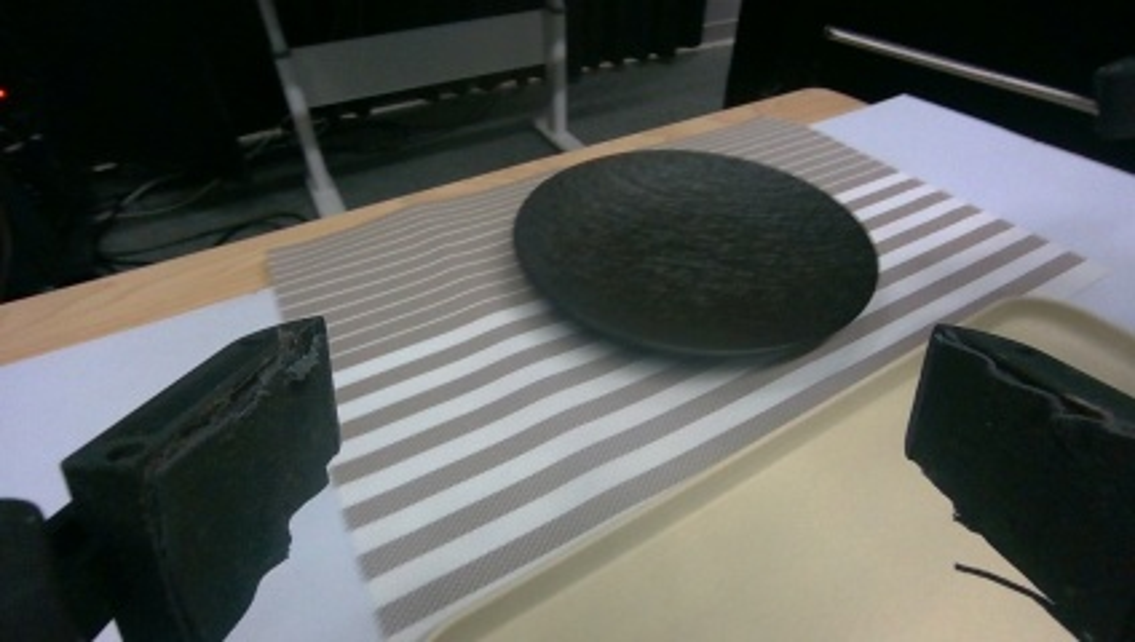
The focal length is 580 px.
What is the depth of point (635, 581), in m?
0.208
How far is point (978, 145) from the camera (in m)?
0.484
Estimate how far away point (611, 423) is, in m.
0.266
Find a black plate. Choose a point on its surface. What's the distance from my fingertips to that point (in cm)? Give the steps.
Where the fingertips would meet: pixel (617, 360), depth ≈ 11.4 cm
Black plate: pixel (697, 247), depth ≈ 35.6 cm
Forward = object depth − fingertip depth = 35.6 − 11.4 = 24.2 cm
Right of the fingertips ≈ 7.0 cm
Down from the fingertips ≈ -5.3 cm
Total distance = √(forward² + right² + down²) = √(24.2² + 7.0² + (-5.3)²) = 25.7 cm
